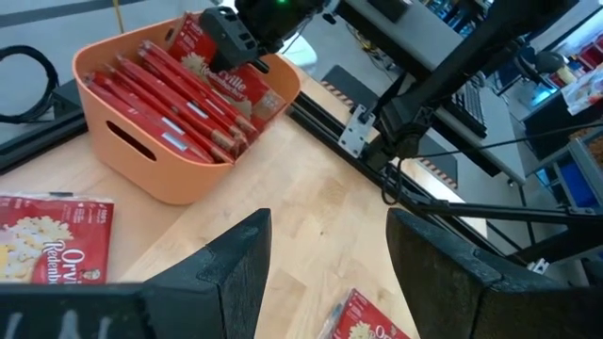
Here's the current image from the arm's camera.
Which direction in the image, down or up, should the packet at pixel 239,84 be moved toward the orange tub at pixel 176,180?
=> down
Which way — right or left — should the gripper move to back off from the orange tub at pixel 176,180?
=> right
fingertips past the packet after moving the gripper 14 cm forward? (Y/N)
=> N.
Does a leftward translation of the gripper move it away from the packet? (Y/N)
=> N.
